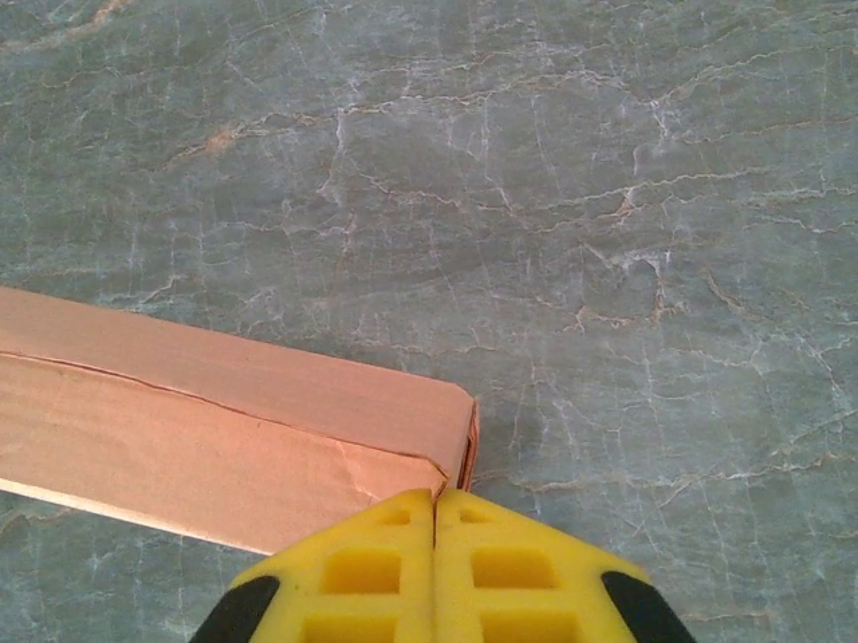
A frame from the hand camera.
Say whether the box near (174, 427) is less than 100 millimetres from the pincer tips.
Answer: Yes.
